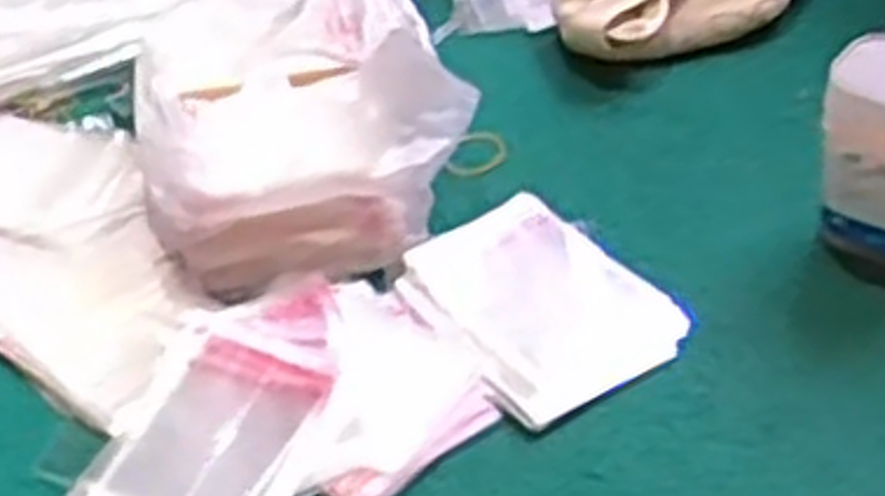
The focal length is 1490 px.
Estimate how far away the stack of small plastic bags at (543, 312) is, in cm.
61.0
